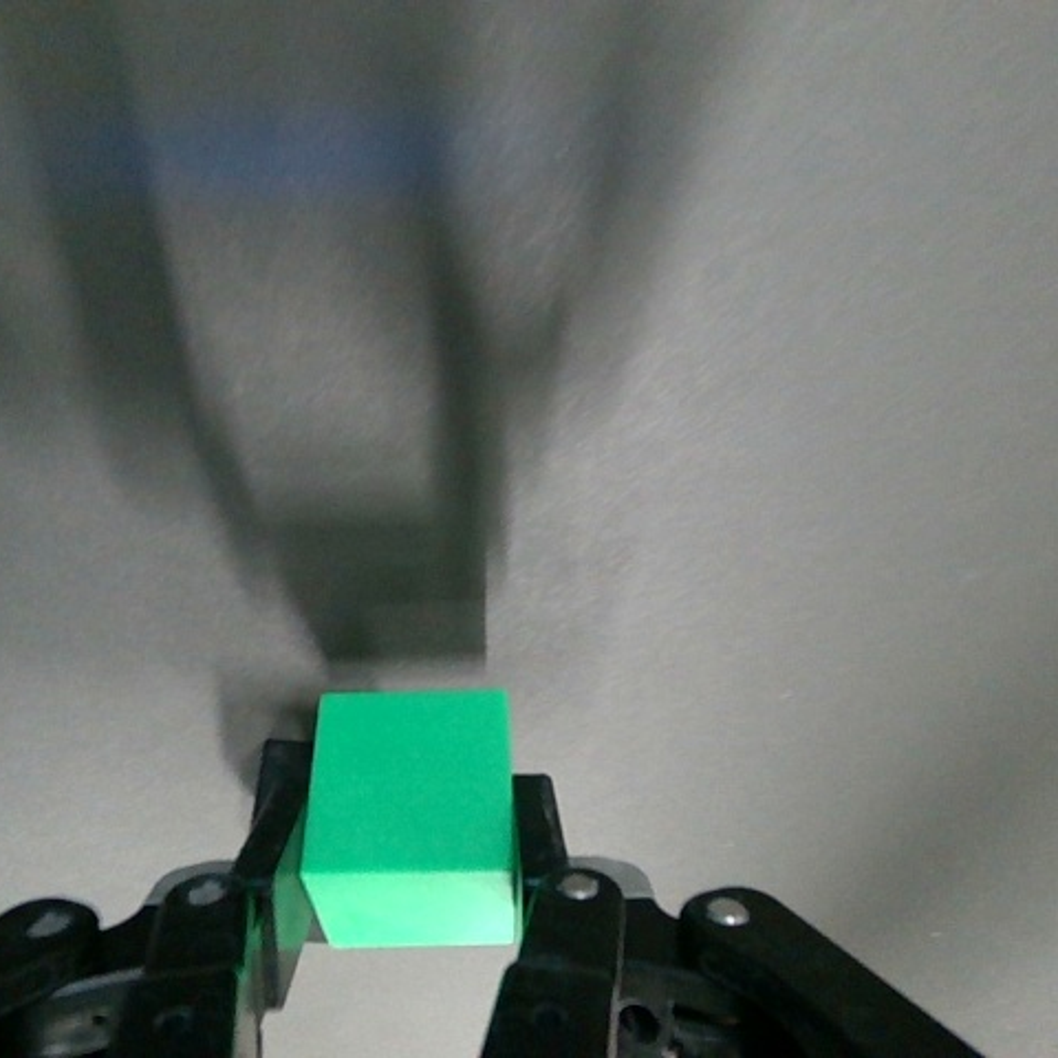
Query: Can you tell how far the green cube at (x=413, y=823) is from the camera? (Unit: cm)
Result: Somewhere near 14.0 cm.
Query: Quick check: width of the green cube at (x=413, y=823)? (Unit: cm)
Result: 3.4 cm or so.
